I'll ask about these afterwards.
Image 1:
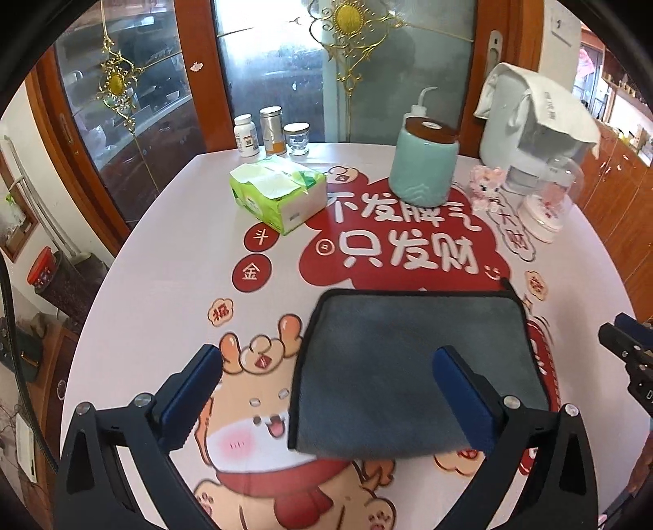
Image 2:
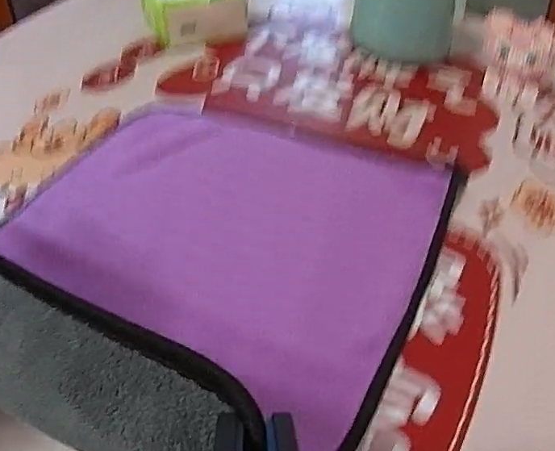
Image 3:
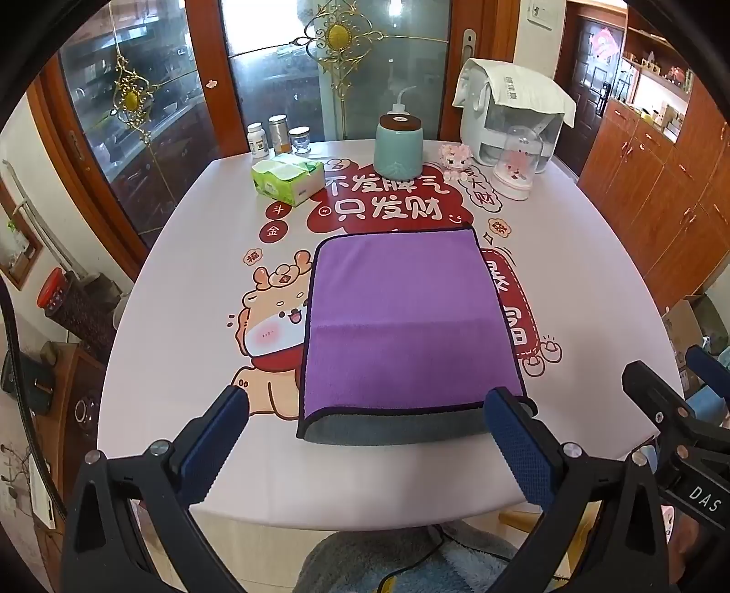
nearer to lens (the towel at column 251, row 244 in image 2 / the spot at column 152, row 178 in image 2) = the towel at column 251, row 244 in image 2
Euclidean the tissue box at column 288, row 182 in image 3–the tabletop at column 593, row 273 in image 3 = 0.654 m
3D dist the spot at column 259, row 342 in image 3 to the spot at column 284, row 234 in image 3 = 0.220 m
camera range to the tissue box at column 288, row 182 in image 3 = 0.491 m
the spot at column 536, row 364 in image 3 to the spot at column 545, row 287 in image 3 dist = 0.156 m
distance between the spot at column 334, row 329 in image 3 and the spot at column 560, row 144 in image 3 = 3.517 m
